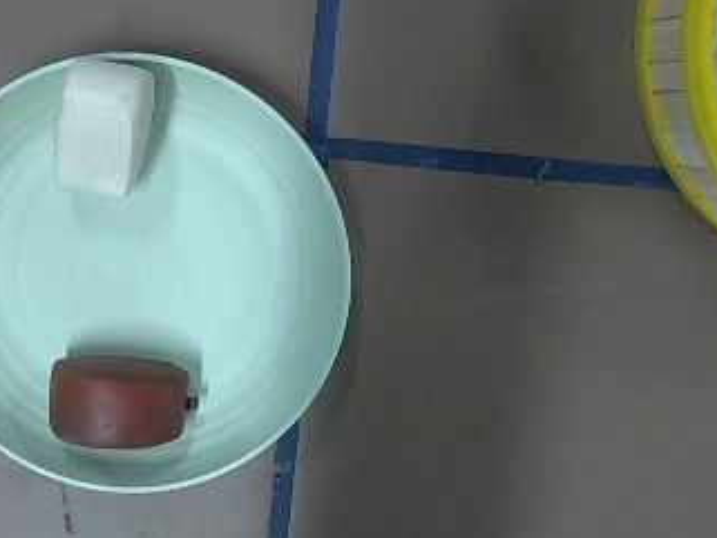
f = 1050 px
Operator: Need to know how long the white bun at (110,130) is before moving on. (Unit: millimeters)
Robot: Roughly 57 millimeters at its longest.
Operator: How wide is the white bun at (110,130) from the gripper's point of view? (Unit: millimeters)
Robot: Just about 39 millimeters.
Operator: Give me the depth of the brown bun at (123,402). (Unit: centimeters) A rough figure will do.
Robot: Looks like 46 centimeters.
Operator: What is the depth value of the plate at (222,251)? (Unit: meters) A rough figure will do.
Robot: Its depth is about 0.49 meters.
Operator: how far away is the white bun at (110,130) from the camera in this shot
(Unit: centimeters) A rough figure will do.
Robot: About 44 centimeters from the camera.
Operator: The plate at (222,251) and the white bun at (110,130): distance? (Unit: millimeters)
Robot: Estimated: 81 millimeters.
